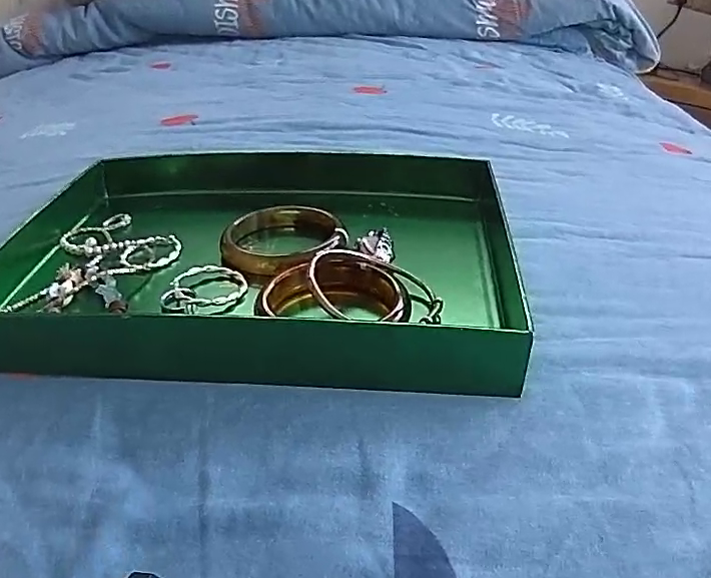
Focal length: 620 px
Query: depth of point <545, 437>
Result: About 23.8 centimetres.
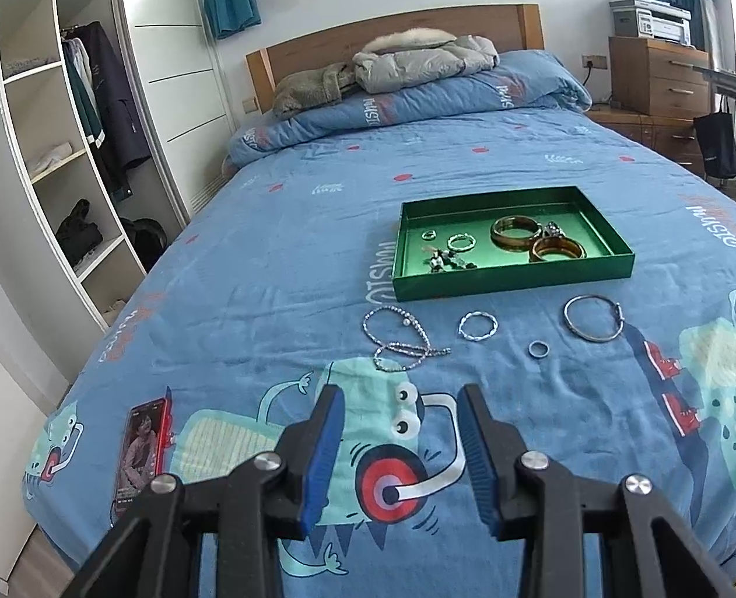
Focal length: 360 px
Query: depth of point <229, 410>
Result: About 36.5 centimetres.
